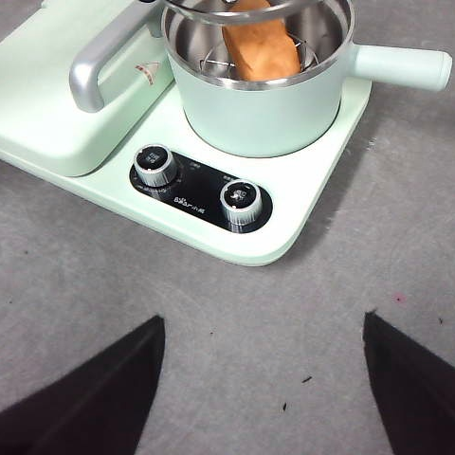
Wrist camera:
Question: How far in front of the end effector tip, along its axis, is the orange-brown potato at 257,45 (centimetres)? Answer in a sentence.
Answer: Projected onto the approach axis, the distance from the fingertips to the orange-brown potato at 257,45 comes to 26.9 cm.

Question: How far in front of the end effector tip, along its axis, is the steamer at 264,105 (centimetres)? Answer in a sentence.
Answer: Projected onto the approach axis, the distance from the fingertips to the steamer at 264,105 comes to 23.8 cm.

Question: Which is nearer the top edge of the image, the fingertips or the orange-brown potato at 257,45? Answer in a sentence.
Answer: The orange-brown potato at 257,45 is nearer the top of the image than the fingertips.

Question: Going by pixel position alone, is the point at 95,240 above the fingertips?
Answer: Yes.

